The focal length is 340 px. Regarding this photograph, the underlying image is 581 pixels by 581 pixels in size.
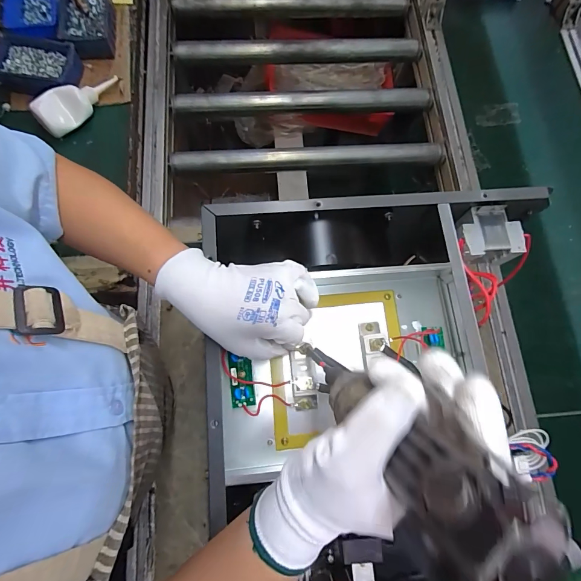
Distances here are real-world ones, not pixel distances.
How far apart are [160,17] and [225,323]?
910 mm

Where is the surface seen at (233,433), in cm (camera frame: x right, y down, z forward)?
(-6.2, 15.6, 36.8)

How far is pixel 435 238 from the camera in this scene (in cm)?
51.4

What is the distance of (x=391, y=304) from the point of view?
41.4 cm

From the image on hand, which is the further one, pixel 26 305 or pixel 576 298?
pixel 576 298

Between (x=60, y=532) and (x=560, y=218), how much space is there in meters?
0.887

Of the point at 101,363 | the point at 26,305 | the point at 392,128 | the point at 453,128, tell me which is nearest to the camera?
the point at 26,305

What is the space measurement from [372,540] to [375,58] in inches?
38.41

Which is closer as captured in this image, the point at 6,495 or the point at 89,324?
the point at 6,495

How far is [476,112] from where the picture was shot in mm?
767

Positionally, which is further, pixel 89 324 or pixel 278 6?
pixel 278 6

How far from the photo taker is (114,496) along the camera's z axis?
240mm

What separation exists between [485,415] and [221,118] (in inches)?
45.37

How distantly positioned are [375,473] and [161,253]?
254 millimetres

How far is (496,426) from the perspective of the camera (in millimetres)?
157

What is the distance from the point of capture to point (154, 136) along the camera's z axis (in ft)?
2.387

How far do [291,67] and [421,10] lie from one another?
0.356 metres

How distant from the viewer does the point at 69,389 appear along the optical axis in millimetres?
231

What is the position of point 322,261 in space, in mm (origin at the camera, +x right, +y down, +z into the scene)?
(37, -33, 382)

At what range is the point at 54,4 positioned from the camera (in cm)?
75.1

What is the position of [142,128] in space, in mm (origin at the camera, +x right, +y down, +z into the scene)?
(-316, -344, 716)

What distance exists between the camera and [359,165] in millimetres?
744

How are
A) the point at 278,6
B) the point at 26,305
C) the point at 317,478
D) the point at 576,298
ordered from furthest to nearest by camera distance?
the point at 278,6 > the point at 576,298 > the point at 26,305 > the point at 317,478
